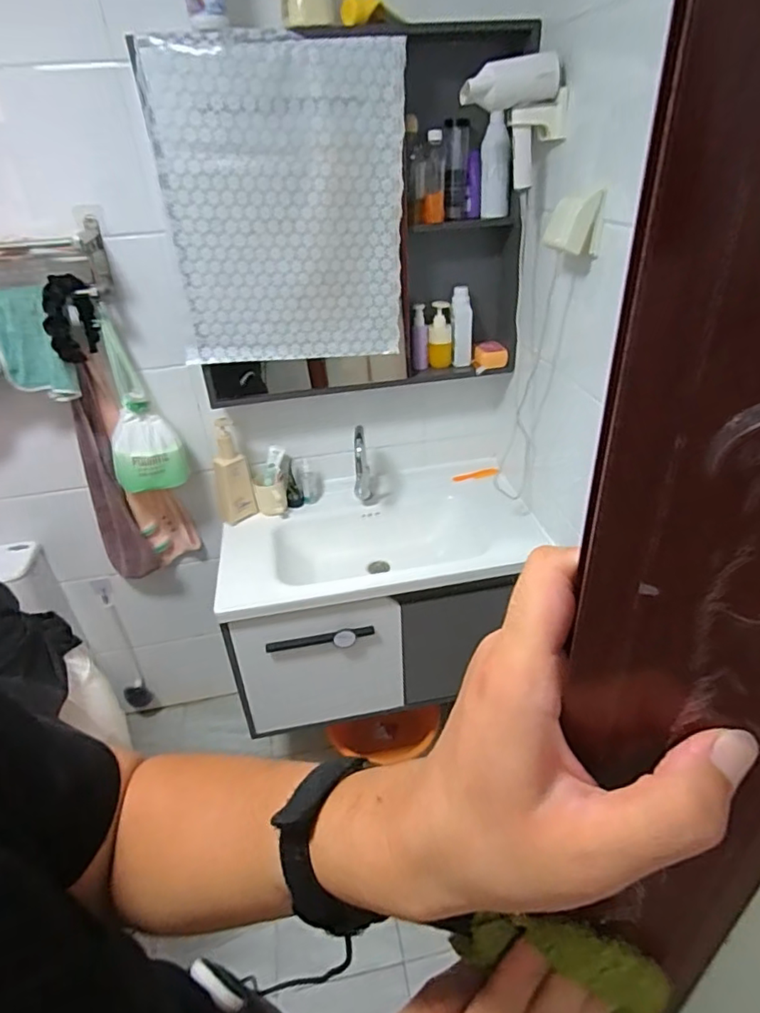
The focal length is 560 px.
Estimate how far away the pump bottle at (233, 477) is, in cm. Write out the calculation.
Edge pixels: (219, 416), (241, 522)
True size ≈ 27.5 cm
Size in the image = sqrt((241 - 219)^2 + (522 - 416)^2) = 108 px
Distance = focal length * true size / size in the image = 560 * 27.5 / 108 = 142.6 cm
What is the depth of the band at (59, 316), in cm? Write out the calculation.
Edge pixels: (58, 275), (80, 363)
True size ≈ 19.2 cm
Size in the image = sqrt((80 - 58)^2 + (363 - 275)^2) = 91 px
Distance = focal length * true size / size in the image = 560 * 19.2 / 91 = 118.2 cm
